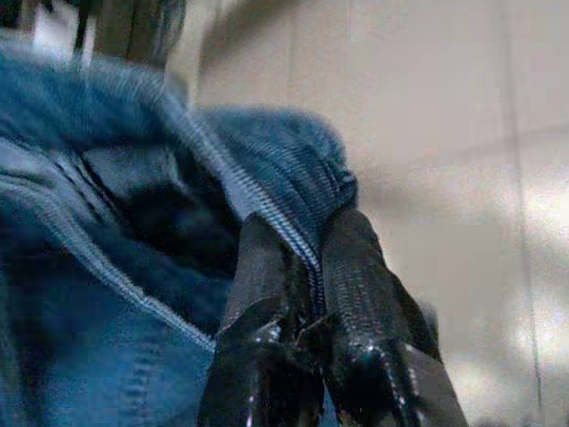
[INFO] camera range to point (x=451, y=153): 719 mm
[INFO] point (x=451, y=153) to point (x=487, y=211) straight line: 131 mm
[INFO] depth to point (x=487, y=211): 653 mm
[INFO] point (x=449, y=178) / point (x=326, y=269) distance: 715 mm
